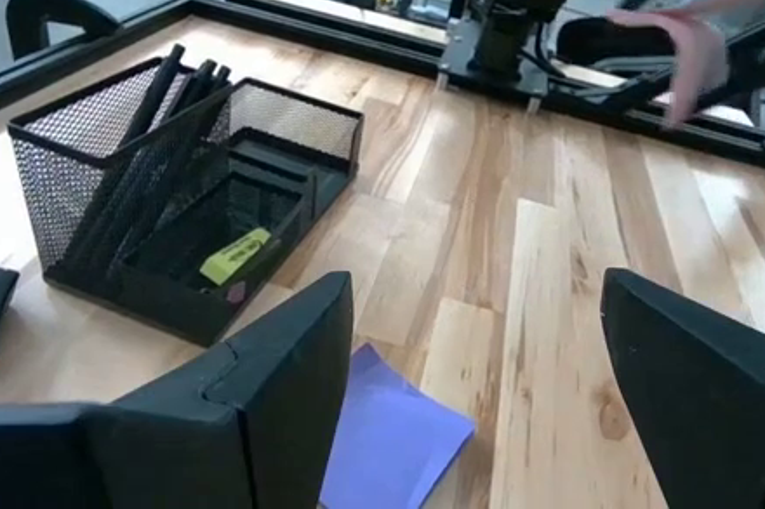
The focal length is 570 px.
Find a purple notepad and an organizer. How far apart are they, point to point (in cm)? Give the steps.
Purple notepad: pixel (400, 440), depth ≈ 28.2 cm
Organizer: pixel (242, 167), depth ≈ 36.5 cm
Offset across the image ≈ 17.8 cm
Depth offset = 36.5 - 28.2 = 8.3 cm
Distance = √(offset across the image² + depth offset²) = √(17.8² + 8.3²) = 19.6 cm
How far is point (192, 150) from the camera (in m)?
0.314
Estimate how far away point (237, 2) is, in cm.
68.7
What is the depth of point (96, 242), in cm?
29.0
